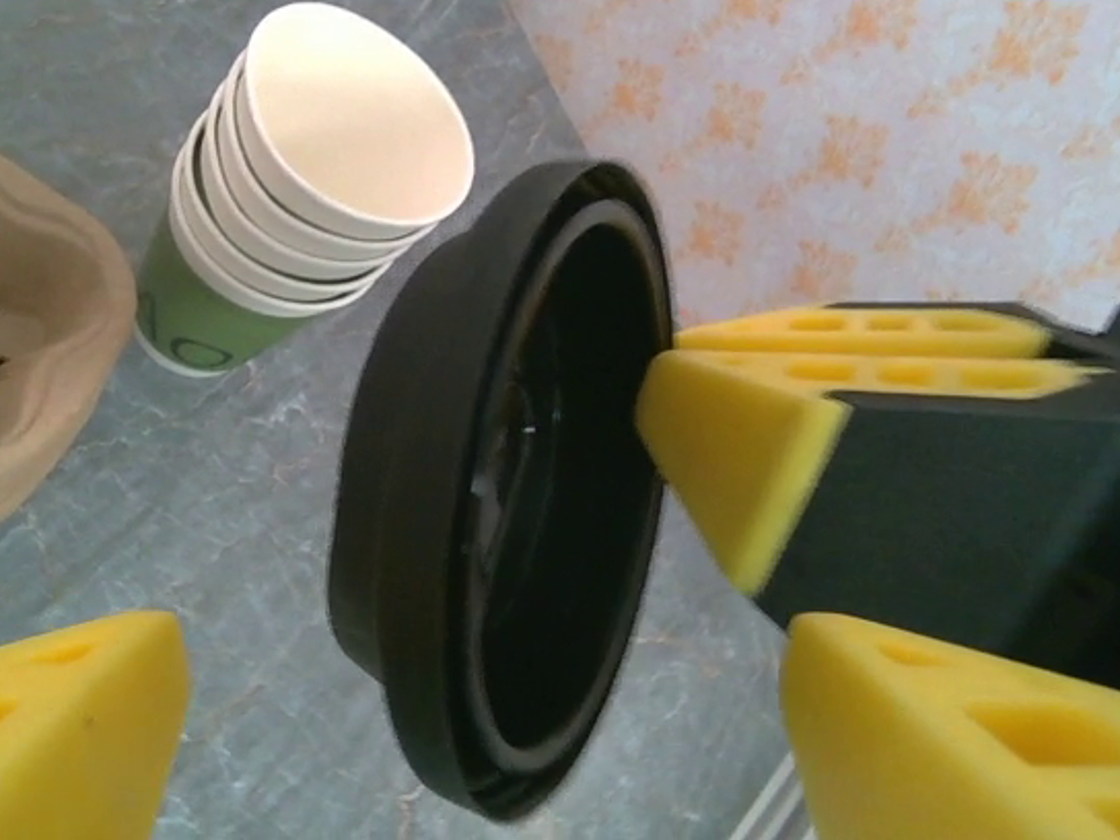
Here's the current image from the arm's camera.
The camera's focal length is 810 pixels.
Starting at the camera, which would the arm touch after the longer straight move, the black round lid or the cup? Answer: The cup.
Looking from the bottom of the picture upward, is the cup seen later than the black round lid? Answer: Yes.
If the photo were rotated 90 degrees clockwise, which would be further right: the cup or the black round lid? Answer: The cup.
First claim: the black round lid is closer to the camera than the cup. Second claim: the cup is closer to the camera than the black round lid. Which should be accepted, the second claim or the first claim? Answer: The first claim.
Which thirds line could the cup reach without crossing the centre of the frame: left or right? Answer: Left.
